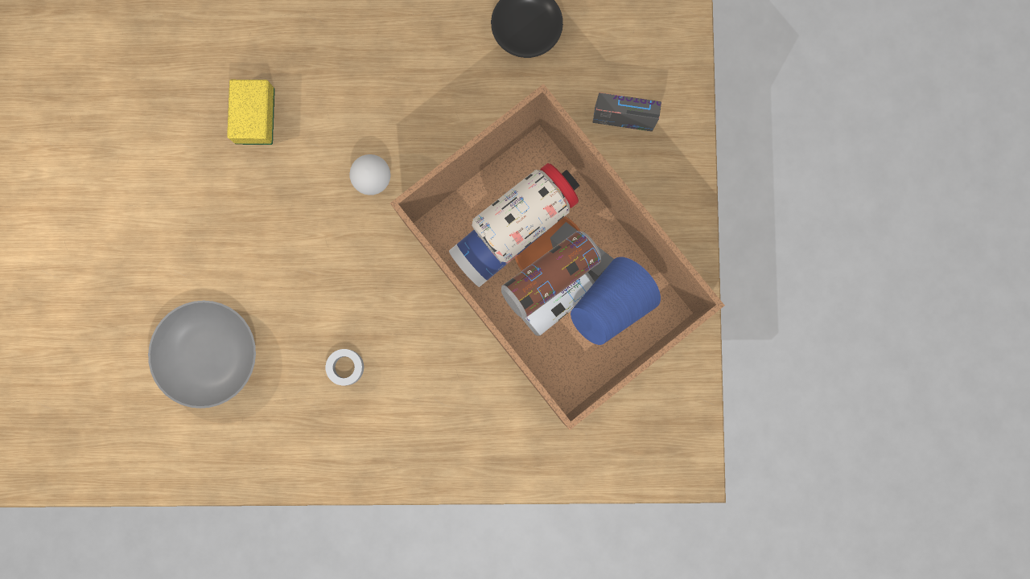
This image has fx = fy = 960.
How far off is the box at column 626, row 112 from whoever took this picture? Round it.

1.4 meters.

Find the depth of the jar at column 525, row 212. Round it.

1.3 meters.

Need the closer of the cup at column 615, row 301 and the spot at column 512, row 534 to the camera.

The cup at column 615, row 301.

